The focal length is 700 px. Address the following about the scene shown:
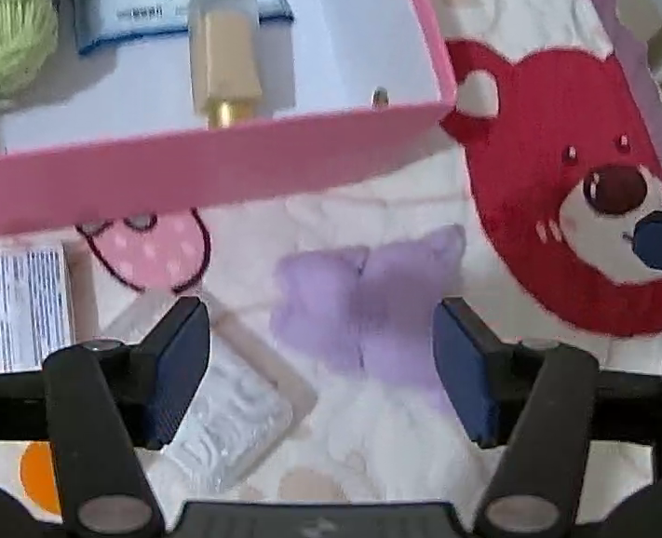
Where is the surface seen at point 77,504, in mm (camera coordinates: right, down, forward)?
(-25, 25, 65)

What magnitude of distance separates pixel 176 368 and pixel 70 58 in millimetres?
288

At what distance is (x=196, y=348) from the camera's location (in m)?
0.128

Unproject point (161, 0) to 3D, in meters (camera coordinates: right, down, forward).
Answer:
(-0.094, -0.146, 0.355)

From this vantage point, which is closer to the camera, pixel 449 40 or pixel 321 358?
pixel 321 358

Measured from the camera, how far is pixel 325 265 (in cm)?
33.5

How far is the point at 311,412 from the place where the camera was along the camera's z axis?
340 millimetres

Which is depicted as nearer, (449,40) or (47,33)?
(47,33)

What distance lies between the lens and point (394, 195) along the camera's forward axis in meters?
0.385

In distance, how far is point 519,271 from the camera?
1.296ft

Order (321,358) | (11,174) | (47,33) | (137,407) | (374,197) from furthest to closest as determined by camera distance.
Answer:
(374,197)
(321,358)
(47,33)
(11,174)
(137,407)

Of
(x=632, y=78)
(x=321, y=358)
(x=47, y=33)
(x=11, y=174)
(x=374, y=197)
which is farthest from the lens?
(x=632, y=78)

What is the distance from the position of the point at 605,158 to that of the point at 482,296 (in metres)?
0.138

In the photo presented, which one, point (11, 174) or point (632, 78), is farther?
point (632, 78)

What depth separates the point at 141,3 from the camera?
0.350 metres

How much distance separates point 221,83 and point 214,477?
0.190 m

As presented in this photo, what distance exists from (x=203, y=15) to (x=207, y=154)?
0.349 ft

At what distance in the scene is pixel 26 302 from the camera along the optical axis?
297 millimetres

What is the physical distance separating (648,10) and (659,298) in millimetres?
638

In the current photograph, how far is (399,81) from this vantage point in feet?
1.098

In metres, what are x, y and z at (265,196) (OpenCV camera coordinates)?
(-0.034, -0.038, 0.362)

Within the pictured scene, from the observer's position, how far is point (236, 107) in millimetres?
345

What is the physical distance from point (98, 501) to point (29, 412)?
0.031m
